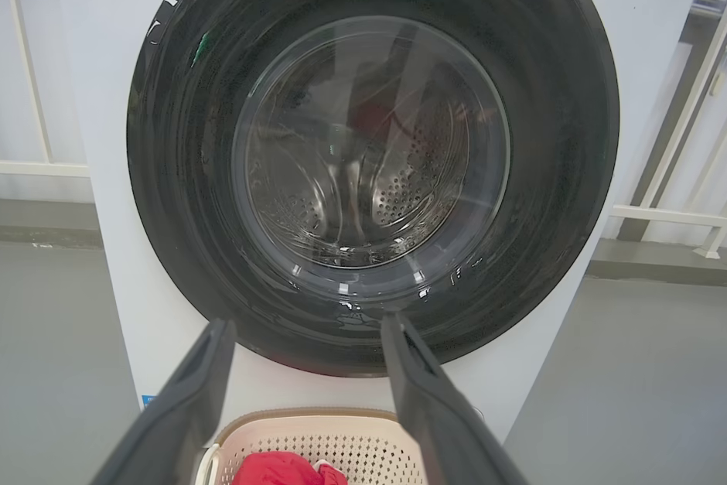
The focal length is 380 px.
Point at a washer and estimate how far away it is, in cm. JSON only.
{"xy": [360, 145], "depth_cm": 40.7}
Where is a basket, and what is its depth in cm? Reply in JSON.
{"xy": [349, 437], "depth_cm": 52.5}
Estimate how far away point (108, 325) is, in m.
0.813
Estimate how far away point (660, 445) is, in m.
0.655
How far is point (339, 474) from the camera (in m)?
0.490
